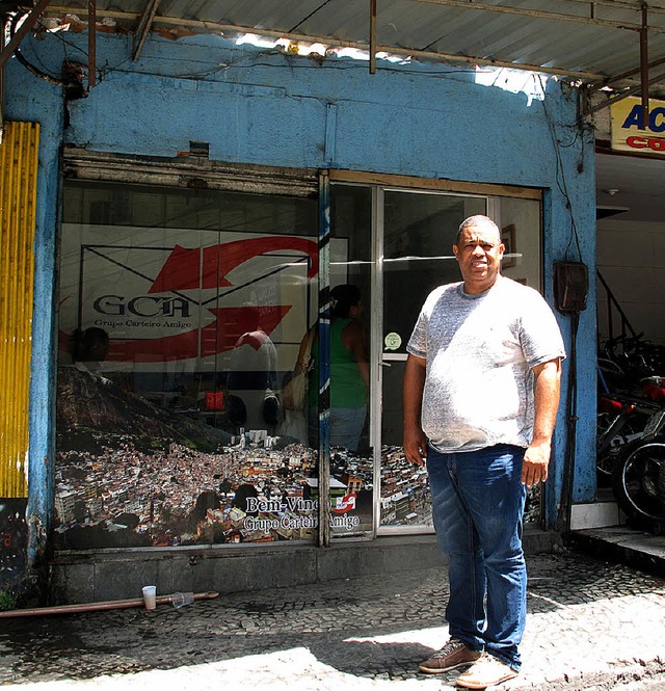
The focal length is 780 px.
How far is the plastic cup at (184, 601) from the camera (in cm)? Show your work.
Edges: (171, 600), (194, 600)
True span ~ 14.4 cm
Span in the image = 194 - 171 = 23 px
Depth = focal length * true span / span in the image = 780 * 14.4 / 23 = 488.3 cm
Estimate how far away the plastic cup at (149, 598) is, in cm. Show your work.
Edges: (149, 585), (150, 610)
True span ~ 15.5 cm
Span in the image = sqrt((150 - 149)**2 + (610 - 585)**2) = 25 px
Depth = focal length * true span / span in the image = 780 * 15.5 / 25 = 483.6 cm
